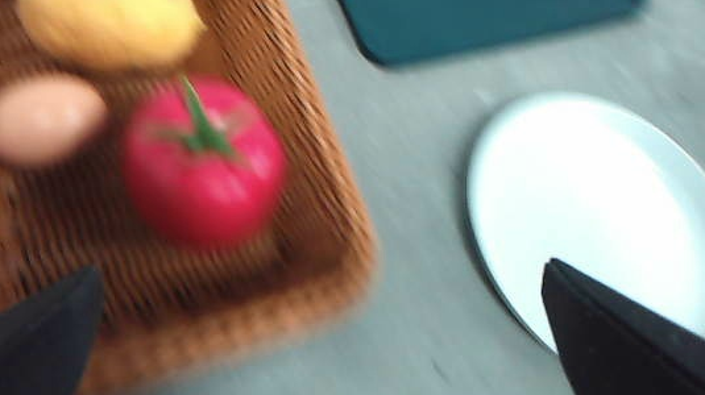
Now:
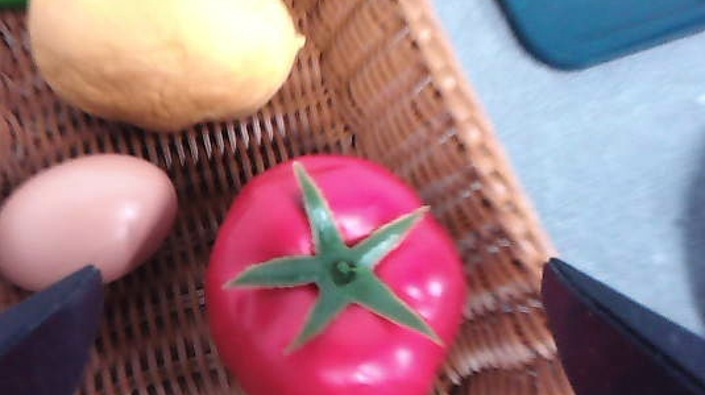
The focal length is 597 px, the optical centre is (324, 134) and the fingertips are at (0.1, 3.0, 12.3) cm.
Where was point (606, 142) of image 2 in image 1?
[411, 116]
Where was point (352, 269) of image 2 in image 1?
[212, 135]
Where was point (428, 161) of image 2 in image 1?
[277, 104]
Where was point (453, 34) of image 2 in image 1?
[316, 41]
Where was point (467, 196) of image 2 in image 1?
[297, 123]
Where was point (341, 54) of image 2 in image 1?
[230, 38]
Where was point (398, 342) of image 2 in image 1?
[236, 177]
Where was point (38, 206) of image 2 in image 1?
[16, 103]
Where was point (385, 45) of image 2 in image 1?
[257, 32]
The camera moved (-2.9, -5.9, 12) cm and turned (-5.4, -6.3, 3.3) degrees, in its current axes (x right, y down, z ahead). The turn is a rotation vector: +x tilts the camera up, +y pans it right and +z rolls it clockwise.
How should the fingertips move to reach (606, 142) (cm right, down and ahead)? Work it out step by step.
In image 1: (411, 116)
Lens distortion: small
Corrected for the turn = (411, 116) rotated by (5.4, 6.3, -3.3) degrees = (478, 51)
Parallax in x = 478 - 606 = -128 px
Pixels from centre = 478 - 324 = 154 px
Depth = (focal length × move right - pixels from centre × move ahead) / parallax = (597 × (-2.9) - 154 × 12) / (-128) = (-1731.3 - 1848) / (-128) = -3579.3 / (-128) = 28.0 cm
Right of the camera = (x - centre x) × depth / focal length = (606 - 324) × 28.0 / 597 = 13.2 cm
Down from the camera = (y - centre y) × depth / focal length = (142 - 134) × 28.0 / 597 = 0.4 cm
Offset = (right, down, depth) - fingertips = (13.2, 0.4, 28.0) - (0.1, 3.0, 12.3) = (13.1, -2.6, 15.7) cm
Between the fingers? no
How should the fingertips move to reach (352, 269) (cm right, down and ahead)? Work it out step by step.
In image 1: (212, 135)
Lens distortion: small
Corrected for the turn = (212, 135) rotated by (5.4, 6.3, -3.3) degrees = (277, 83)
Parallax in y = 83 - 269 = -186 px
Pixels from centre = 83 - 134 = -51 px
Depth = (focal length × move down - pixels from centre × move ahead) / parallax = (597 × (-5.9) - (-51) × 12) / (-186) = (-3522.3 - (-612)) / (-186) = -2910.3 / (-186) = 15.6 cm
Right of the camera = (x - centre x) × depth / focal length = (352 - 324) × 15.6 / 597 = 0.7 cm
Down from the camera = (y - centre y) × depth / focal length = (269 - 134) × 15.6 / 597 = 3.5 cm
Offset = (right, down, depth) - fingertips = (0.7, 3.5, 15.6) - (0.1, 3.0, 12.3) = (0.6, 0.5, 3.3) cm
Between the fingers? no
